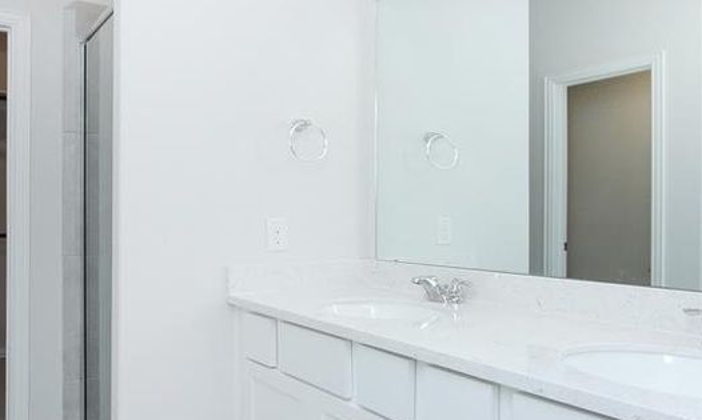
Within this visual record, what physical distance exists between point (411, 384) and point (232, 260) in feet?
3.07

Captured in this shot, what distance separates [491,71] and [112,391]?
1.61 metres

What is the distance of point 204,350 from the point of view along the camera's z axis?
203cm

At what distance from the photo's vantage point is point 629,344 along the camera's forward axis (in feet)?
4.44

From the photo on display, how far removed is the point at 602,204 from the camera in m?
1.64

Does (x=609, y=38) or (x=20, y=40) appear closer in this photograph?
(x=609, y=38)

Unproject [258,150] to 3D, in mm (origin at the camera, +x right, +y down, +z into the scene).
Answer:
(-331, -212, 2132)

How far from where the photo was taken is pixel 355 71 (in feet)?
7.86

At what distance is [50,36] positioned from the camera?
269 centimetres

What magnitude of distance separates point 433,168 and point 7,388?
2032 mm

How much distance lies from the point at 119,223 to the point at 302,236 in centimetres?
66

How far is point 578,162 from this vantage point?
1.69 m

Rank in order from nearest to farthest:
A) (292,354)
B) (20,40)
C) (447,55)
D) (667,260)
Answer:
1. (667,260)
2. (292,354)
3. (447,55)
4. (20,40)

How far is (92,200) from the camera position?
2513mm

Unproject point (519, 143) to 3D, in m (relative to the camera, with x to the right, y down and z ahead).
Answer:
(0.51, -0.20, 1.86)

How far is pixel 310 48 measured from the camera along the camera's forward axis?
2275mm

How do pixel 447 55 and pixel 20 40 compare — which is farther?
pixel 20 40

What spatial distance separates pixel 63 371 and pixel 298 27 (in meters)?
1.84

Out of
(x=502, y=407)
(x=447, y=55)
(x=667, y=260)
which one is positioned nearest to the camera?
(x=502, y=407)

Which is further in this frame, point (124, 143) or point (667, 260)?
point (124, 143)

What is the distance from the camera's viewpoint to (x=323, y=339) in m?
1.62

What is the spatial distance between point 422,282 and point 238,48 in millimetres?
1014

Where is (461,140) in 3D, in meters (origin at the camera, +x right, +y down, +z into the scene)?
(0.37, -0.24, 2.08)
